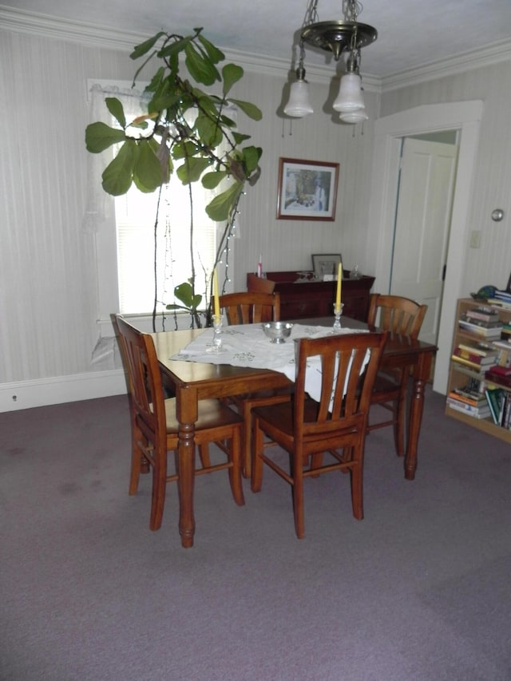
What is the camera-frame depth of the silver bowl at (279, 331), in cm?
269.1
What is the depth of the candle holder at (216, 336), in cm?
249.2
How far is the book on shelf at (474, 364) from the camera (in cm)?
353.9
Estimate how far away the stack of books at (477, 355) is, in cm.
351.0
